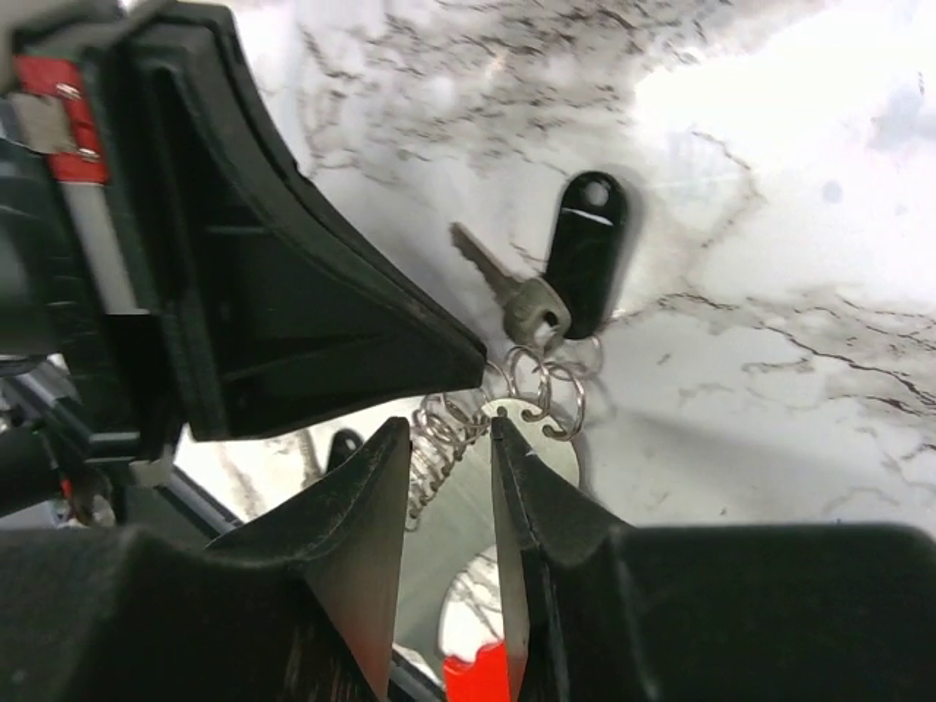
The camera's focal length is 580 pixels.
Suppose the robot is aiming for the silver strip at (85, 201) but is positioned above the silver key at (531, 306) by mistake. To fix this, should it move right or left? Left.
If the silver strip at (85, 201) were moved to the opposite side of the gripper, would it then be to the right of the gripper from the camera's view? Yes.
